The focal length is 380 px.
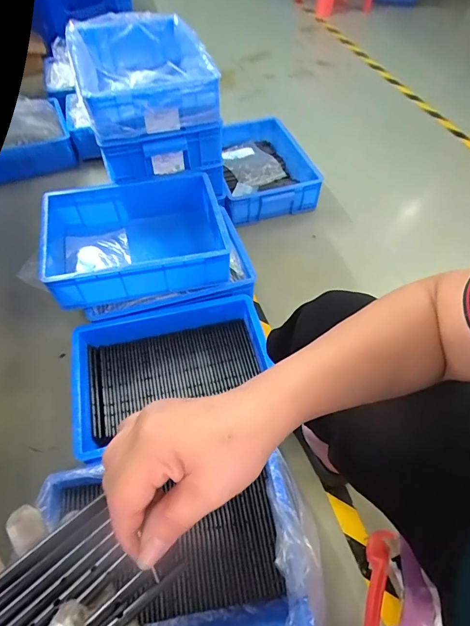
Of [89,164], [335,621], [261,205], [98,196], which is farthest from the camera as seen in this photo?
[89,164]

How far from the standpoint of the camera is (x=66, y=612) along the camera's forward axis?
0.193m

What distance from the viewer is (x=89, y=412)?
78.6 cm

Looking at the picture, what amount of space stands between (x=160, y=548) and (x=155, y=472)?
5.1 cm

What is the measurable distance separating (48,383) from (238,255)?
22.85 inches

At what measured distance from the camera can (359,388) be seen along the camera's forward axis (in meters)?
0.294

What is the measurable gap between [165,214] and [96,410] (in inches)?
22.86

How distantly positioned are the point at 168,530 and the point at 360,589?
0.605 metres

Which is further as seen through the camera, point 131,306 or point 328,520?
point 131,306

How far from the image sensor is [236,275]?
100.9 centimetres

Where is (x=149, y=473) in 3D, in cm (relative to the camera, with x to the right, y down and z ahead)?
(-4.8, 9.0, 20.8)

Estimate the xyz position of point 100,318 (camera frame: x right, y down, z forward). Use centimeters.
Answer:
(-31.1, 1.4, 89.5)

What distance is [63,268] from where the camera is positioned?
95.2 centimetres

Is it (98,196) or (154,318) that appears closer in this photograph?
(154,318)

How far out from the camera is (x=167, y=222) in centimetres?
111.0

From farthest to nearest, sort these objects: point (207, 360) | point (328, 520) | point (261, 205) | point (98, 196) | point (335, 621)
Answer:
point (261, 205) > point (98, 196) > point (207, 360) > point (328, 520) > point (335, 621)

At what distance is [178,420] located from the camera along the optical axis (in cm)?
22.2

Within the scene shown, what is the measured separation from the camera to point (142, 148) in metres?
1.015

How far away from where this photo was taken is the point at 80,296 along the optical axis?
88.0 cm

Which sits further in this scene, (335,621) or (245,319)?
(245,319)

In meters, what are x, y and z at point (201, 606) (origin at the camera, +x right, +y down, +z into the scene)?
(-0.054, 0.472, 0.582)

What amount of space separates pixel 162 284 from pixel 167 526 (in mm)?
729

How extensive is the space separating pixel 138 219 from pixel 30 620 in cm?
99.9
